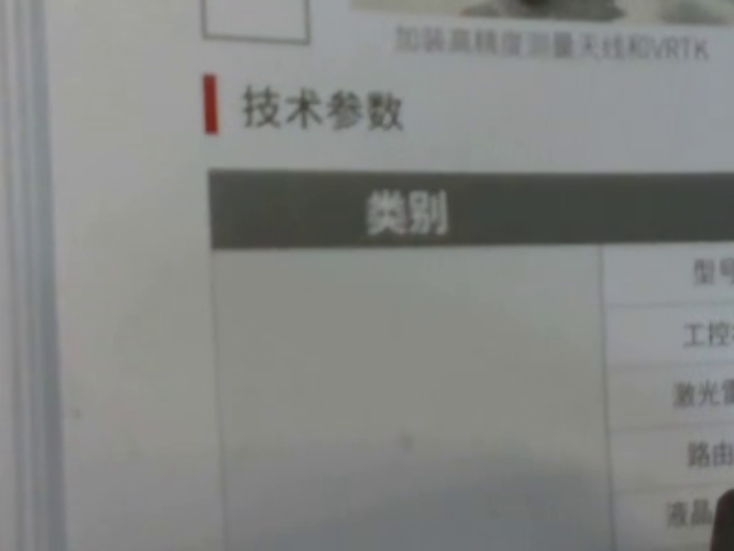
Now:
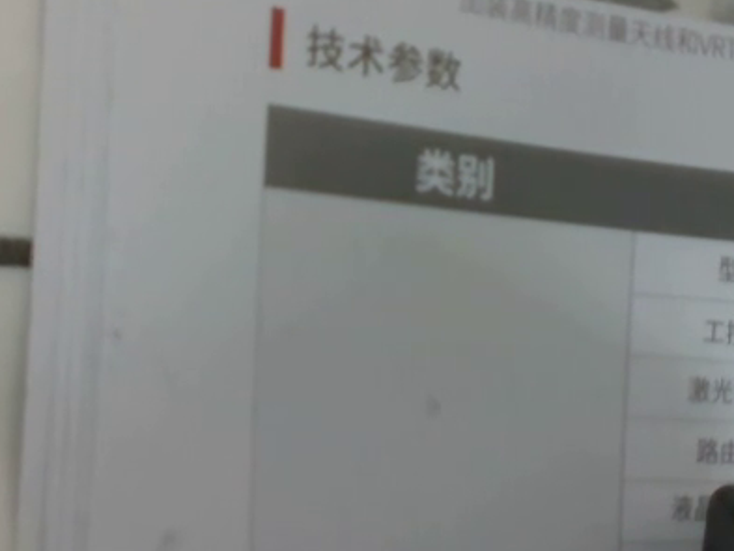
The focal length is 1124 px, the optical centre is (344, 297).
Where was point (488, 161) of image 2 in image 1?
[440, 195]
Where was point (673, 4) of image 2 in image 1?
[619, 12]
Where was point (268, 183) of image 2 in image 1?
[215, 247]
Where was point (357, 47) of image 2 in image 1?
[294, 101]
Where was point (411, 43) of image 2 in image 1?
[349, 90]
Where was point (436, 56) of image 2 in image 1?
[375, 99]
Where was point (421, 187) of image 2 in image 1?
[372, 230]
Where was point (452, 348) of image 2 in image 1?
[421, 384]
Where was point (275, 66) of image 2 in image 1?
[211, 131]
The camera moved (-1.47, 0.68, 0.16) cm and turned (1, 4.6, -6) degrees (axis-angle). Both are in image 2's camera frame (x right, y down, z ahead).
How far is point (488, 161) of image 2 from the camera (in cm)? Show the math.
Same point in image 1: (440, 195)
Lens distortion: small
Without the rotation = (440, 195) rotated by (-1, -4.6, 6) degrees = (359, 221)
Disparity in x = 359 - 488 = -129 px
Pixels from centre = 359 - 344 = 15 px
Depth = (focal length * move right - pixels from centre * move ahead) / disparity = (1124 * (-1.47) - 15 * 0.16) / (-129) = (-1652.28 - 2.4) / (-129) = -1654.68 / (-129) = 12.8 cm
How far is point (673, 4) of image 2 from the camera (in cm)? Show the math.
Same point in image 1: (619, 12)
Lens distortion: small
Without the rotation = (619, 12) rotated by (-1, -4.6, 6) degrees = (551, 62)
Disparity in x = 551 - 673 = -122 px
Pixels from centre = 551 - 344 = 207 px
Depth = (focal length * move right - pixels from centre * move ahead) / disparity = (1124 * (-1.47) - 207 * 0.16) / (-122) = (-1652.28 - 33.12) / (-122) = -1685.4 / (-122) = 13.8 cm
